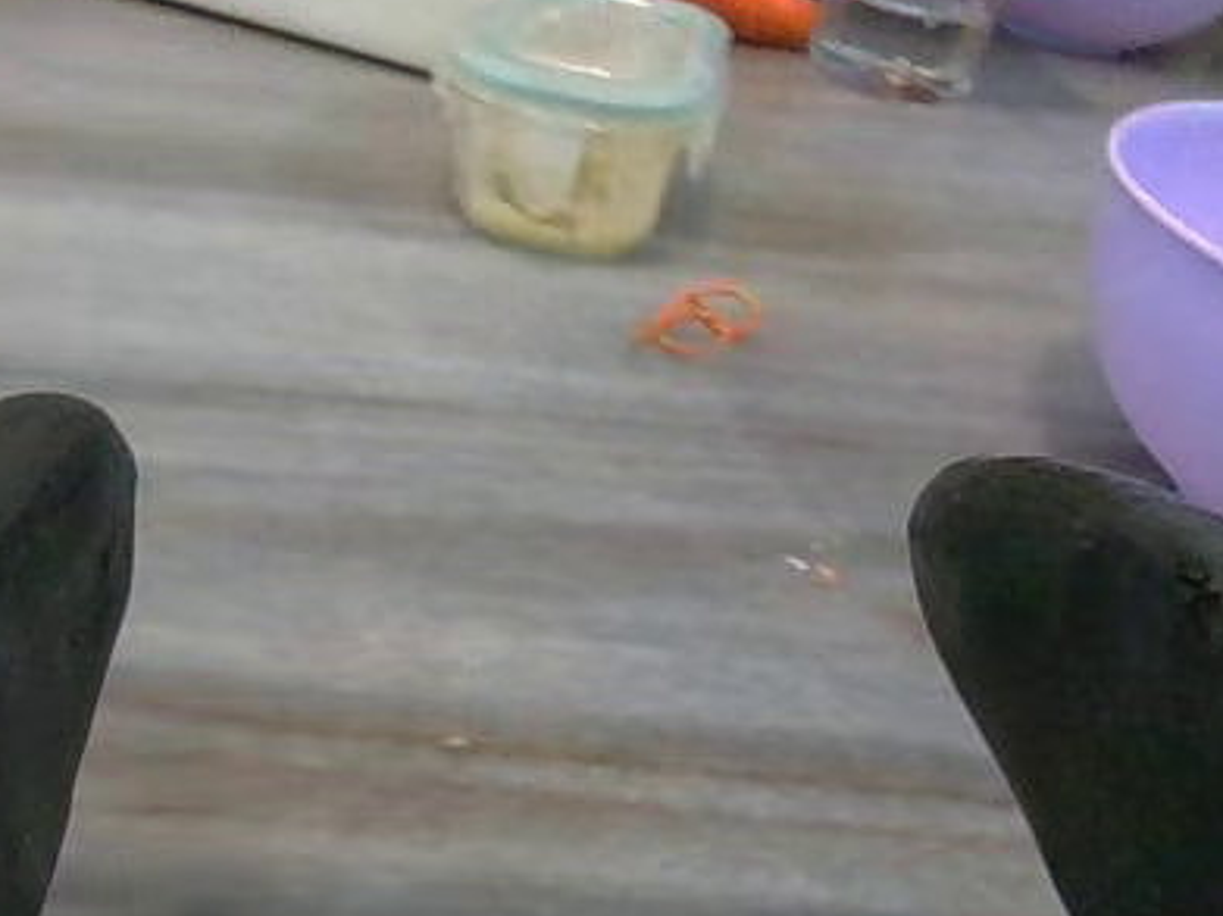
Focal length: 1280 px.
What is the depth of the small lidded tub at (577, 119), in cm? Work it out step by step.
Actual span: about 6.7 cm
Opposite edges: (441, 106), (715, 133)
Apparent span = sqrt((715 - 441)^2 + (133 - 106)^2) = 275 px
Depth = focal length * actual span / apparent span = 1280 * 6.7 / 275 = 31.2 cm
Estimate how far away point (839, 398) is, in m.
0.264
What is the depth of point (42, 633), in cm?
7.9
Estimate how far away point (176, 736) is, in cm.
16.6
